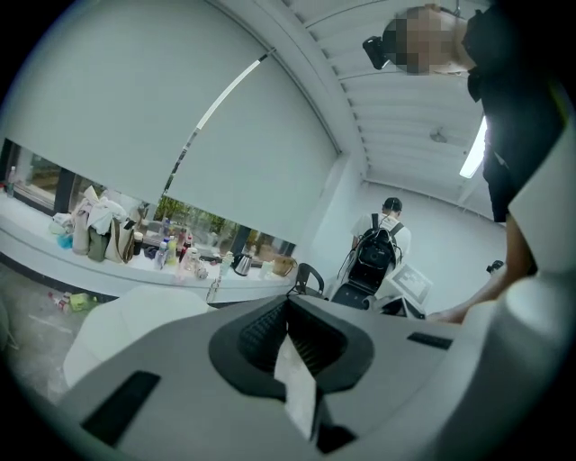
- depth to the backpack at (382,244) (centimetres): 88.9
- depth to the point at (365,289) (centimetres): 88.6
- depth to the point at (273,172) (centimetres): 137.4
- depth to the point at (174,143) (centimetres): 69.6
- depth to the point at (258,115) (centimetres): 103.7
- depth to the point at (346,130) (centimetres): 168.7
